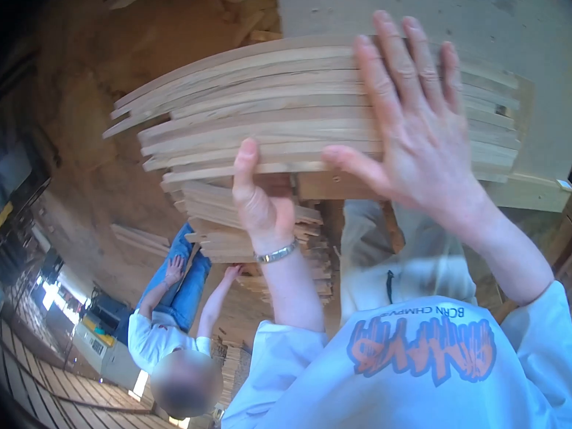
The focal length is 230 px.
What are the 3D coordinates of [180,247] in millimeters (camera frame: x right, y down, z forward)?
(-574, 169, 1124)

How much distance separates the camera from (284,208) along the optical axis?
26.8 centimetres

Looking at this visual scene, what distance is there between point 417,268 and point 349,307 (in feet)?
0.592

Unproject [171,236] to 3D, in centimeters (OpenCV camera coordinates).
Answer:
(-103.0, 18.0, 183.6)

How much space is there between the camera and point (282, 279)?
0.297 metres

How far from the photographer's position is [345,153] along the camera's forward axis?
0.604 feet

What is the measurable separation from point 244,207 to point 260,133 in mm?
78

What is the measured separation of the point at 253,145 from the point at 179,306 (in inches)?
45.35

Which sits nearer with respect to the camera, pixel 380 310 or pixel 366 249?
pixel 380 310

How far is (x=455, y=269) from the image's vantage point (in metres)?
0.365

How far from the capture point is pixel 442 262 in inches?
15.27

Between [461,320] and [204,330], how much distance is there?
3.251 feet

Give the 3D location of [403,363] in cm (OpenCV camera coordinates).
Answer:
(11.4, 14.9, 16.7)

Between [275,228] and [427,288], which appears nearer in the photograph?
[275,228]

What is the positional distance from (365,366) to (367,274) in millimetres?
308

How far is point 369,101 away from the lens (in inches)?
6.17

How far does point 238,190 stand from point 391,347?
23.7 centimetres

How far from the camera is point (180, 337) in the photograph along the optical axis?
775 mm

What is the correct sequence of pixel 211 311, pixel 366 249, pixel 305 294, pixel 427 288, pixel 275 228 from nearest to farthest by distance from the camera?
pixel 275 228 < pixel 305 294 < pixel 427 288 < pixel 366 249 < pixel 211 311

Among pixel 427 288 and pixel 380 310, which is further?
pixel 427 288

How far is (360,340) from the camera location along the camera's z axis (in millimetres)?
232

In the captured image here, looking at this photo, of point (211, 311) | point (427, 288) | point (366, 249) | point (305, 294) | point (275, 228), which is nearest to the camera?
point (275, 228)

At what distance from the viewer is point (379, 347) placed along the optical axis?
0.209 metres
